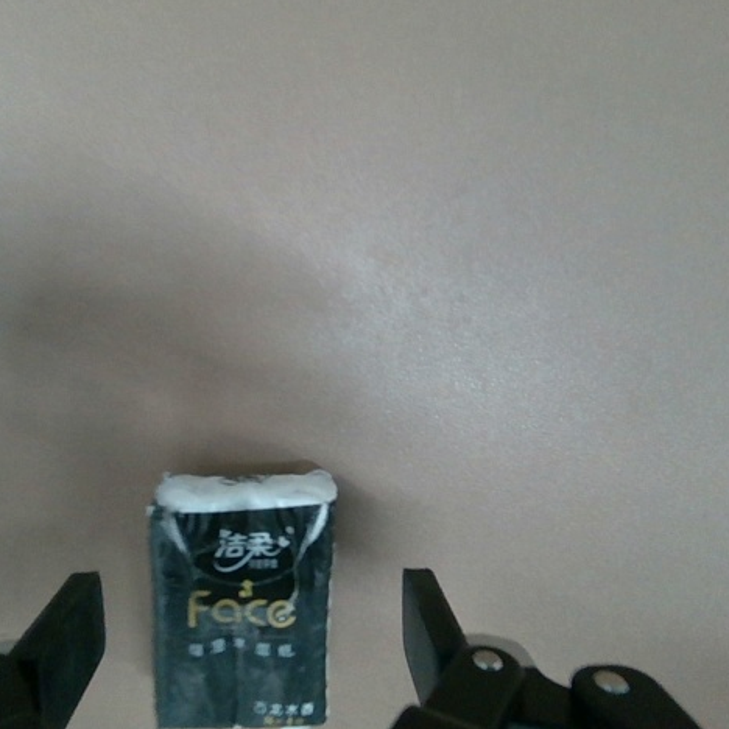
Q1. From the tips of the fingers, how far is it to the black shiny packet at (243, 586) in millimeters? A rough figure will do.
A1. 8 millimeters

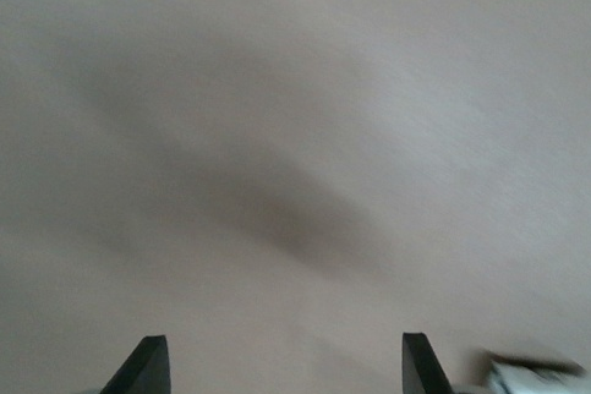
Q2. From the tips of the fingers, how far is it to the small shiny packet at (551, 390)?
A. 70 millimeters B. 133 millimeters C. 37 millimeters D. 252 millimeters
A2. B

